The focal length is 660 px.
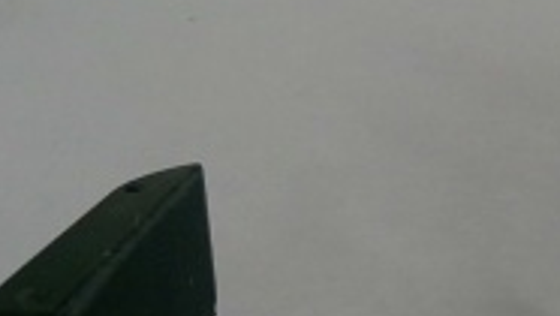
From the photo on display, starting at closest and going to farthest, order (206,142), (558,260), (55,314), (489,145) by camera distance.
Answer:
(55,314) → (558,260) → (489,145) → (206,142)

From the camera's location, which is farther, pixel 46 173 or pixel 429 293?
pixel 46 173

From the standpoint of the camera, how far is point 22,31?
227 mm

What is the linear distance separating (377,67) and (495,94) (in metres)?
0.034

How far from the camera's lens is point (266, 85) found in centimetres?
19.0

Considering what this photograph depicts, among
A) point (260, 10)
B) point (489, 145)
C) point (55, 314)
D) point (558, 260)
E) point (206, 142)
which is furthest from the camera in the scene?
point (260, 10)

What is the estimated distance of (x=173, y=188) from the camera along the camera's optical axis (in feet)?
0.307

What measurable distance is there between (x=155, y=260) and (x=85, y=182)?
0.109 metres

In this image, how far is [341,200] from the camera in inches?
6.42

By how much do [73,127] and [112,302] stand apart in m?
0.132

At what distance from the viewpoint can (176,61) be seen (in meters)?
0.204

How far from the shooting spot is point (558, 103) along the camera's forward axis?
163 mm

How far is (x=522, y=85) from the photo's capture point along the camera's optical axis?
0.554ft

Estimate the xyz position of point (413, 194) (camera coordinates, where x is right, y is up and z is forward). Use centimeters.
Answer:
(3.3, -0.9, 15.9)

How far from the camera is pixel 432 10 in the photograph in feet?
0.631

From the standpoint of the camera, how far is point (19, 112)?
0.207m

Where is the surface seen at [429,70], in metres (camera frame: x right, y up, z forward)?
(0.042, 0.025, 0.180)

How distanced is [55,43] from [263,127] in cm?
7.9

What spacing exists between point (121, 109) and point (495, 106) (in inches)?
4.11

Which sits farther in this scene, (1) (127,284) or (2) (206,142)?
(2) (206,142)

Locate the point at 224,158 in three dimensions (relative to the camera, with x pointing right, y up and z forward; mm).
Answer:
(-13, 0, 180)

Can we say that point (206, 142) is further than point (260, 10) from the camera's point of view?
No

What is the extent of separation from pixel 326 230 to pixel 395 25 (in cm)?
6.9
